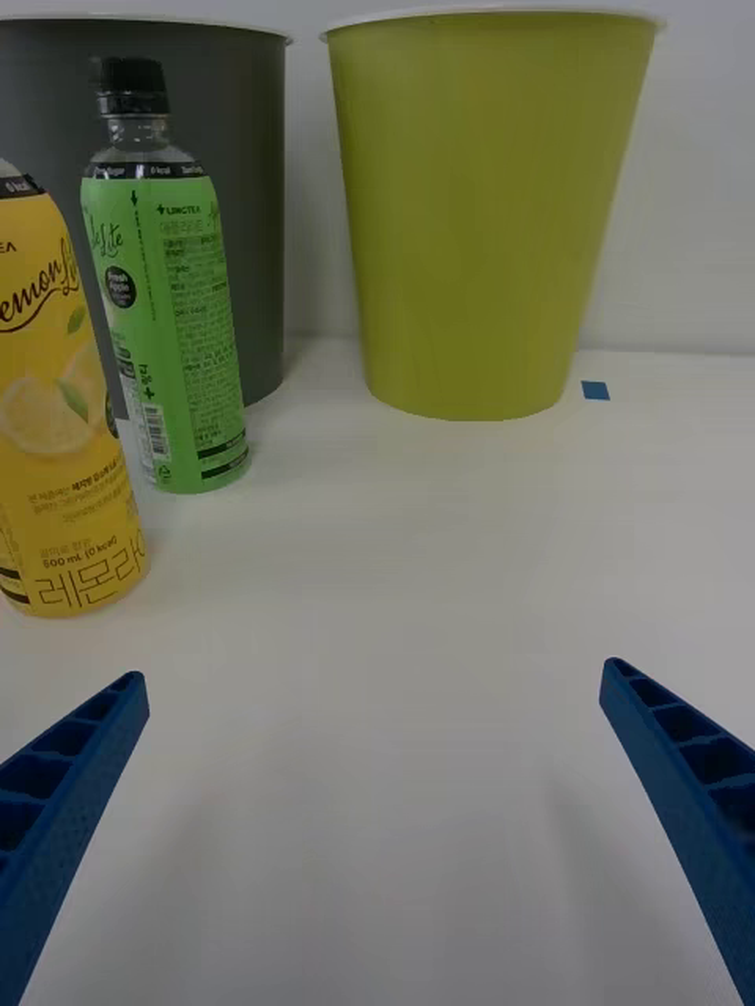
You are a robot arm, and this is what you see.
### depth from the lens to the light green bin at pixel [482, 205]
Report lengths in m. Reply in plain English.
The light green bin at pixel [482, 205] sits 0.352 metres from the camera.

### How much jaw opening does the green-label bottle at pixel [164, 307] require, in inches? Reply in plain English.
The estimated width of the green-label bottle at pixel [164, 307] is 2.5 inches.

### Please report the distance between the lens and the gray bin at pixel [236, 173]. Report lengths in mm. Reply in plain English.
Looking through the camera, the gray bin at pixel [236, 173] is about 375 millimetres away.

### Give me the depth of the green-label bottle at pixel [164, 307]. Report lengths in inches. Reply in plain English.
From the viewpoint of this photo, the green-label bottle at pixel [164, 307] is 11.6 inches away.

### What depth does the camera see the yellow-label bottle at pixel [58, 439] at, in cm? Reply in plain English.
Along the camera's viewing axis, the yellow-label bottle at pixel [58, 439] is 22.7 centimetres out.

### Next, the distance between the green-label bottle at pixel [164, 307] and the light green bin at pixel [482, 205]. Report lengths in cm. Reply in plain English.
The green-label bottle at pixel [164, 307] and the light green bin at pixel [482, 205] sit about 18.9 centimetres from each other.

